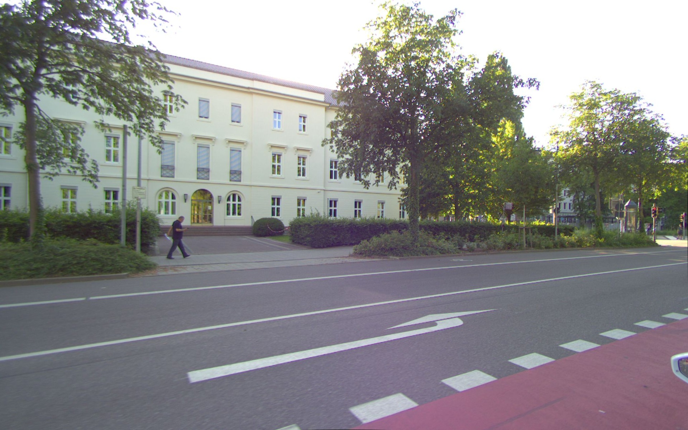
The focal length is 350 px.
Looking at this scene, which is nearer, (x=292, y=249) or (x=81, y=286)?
(x=81, y=286)

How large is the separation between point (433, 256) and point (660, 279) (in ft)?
23.9

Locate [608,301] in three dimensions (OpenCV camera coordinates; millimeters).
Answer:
(4943, 1513, 6654)

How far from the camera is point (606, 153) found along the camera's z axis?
2297cm

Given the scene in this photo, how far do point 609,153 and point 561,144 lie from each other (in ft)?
15.9

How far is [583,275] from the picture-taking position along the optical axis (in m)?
9.63

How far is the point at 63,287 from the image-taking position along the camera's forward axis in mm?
7797

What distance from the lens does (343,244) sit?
20207mm

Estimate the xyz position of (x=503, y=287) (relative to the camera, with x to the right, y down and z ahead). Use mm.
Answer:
(3474, 1489, 7797)

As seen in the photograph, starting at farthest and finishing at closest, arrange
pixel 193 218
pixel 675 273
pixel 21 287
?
pixel 193 218 > pixel 675 273 > pixel 21 287

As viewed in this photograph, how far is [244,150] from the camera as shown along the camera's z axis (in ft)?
108

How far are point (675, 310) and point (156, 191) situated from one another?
32062 mm

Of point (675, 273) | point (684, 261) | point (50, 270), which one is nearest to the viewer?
point (50, 270)

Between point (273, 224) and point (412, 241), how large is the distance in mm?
15158

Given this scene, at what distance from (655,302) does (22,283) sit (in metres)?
13.6

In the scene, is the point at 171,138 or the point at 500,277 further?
the point at 171,138

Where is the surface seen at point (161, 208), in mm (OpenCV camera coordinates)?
(-15670, -739, 29829)

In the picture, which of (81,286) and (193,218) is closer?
(81,286)

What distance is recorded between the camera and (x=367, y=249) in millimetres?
16092

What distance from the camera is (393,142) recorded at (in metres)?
16.1

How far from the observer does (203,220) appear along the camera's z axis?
103 ft

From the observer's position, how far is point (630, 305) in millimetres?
6272

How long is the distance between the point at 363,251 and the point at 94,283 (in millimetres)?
10282
